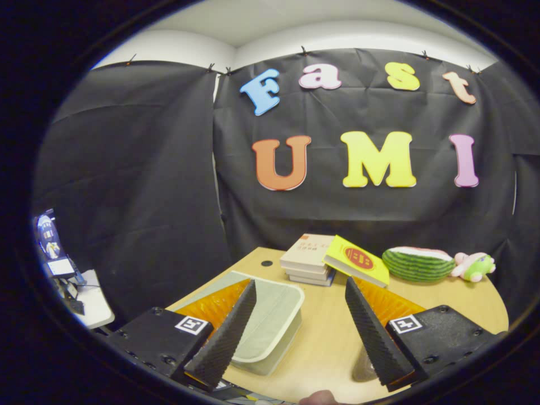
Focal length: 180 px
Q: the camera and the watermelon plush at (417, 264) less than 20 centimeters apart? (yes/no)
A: No
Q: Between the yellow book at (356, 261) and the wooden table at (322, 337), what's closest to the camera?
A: The wooden table
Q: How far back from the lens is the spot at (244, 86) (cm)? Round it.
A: ~102 centimeters
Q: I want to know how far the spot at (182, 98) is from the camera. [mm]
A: ~929 millimeters
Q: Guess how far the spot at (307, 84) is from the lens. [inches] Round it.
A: ~32 inches
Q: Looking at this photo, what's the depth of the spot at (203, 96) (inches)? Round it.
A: ~41 inches
